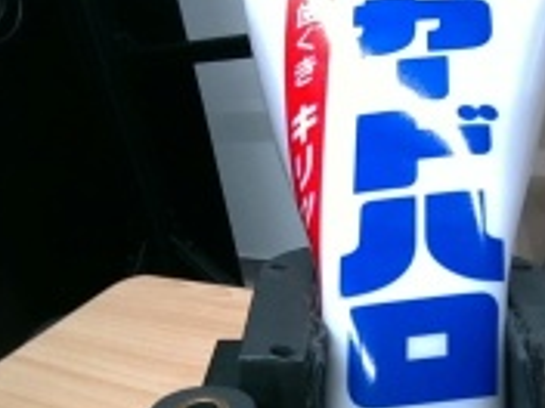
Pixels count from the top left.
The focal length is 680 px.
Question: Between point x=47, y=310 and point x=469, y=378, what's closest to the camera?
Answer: point x=469, y=378

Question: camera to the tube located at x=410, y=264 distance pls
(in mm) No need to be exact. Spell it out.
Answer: eighty-four millimetres

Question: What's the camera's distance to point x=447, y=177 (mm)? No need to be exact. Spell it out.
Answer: eighty-seven millimetres

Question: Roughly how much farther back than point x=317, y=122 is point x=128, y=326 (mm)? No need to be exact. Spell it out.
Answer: four hundred fifty-two millimetres

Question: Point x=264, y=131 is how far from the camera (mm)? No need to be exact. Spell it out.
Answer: one thousand five hundred eighty-six millimetres

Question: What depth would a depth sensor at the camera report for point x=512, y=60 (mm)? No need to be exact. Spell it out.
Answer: ninety-one millimetres

